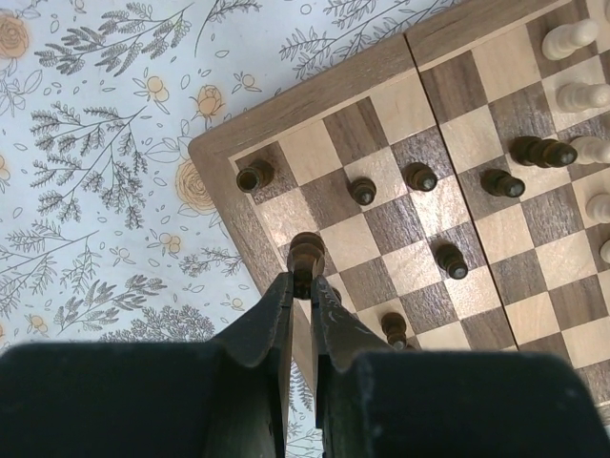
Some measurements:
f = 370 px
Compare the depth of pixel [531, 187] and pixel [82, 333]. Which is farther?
pixel [82, 333]
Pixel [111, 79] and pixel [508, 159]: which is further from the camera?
pixel [111, 79]
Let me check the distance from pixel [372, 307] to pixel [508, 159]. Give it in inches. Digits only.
4.8
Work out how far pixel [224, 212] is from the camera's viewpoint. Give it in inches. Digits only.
9.5
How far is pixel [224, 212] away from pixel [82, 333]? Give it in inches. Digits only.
7.0
